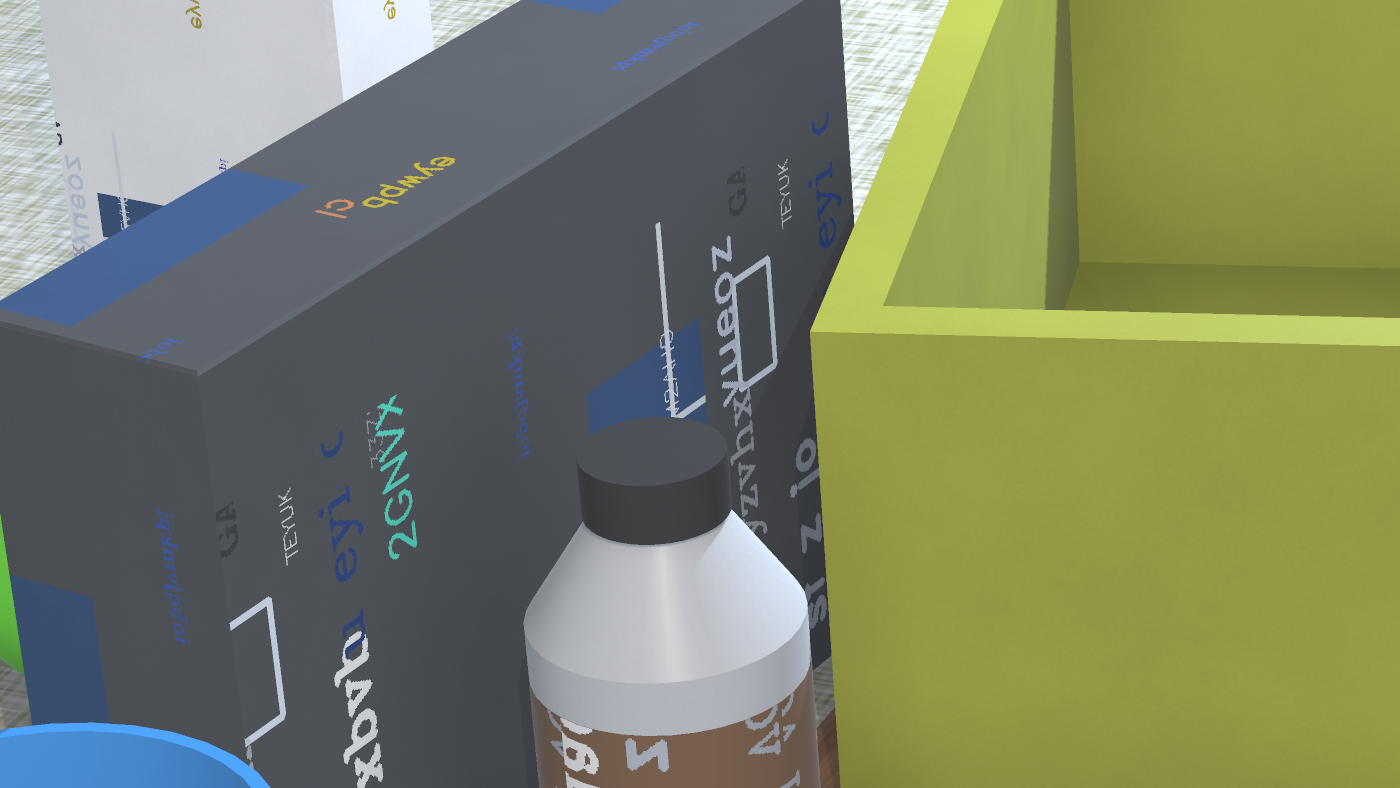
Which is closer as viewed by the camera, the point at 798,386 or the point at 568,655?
the point at 568,655

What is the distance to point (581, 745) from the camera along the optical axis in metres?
0.96

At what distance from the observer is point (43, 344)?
931 mm

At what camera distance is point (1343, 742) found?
1.02 metres

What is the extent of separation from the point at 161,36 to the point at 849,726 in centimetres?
27.1

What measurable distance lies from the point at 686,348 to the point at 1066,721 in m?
0.11

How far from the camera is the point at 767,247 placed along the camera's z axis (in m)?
1.07

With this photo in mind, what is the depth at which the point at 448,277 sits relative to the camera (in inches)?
38.18

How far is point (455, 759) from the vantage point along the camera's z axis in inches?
39.59

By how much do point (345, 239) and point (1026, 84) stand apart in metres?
0.29

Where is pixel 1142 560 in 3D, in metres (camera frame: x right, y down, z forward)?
(0.092, 0.035, 1.011)

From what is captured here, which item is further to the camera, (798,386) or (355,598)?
(798,386)

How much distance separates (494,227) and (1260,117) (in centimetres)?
35.0

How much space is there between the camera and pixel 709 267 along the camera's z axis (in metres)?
1.05

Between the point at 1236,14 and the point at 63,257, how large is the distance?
1.106ft

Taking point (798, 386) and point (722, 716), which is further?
point (798, 386)

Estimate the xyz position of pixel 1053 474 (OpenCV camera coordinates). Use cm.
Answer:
(7.3, 1.7, 100.6)

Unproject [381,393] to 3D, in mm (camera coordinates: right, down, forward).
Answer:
(-63, 0, 959)

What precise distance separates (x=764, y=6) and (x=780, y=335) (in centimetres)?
7.5

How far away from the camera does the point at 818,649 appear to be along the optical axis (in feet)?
3.67

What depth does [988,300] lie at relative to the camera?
1149mm
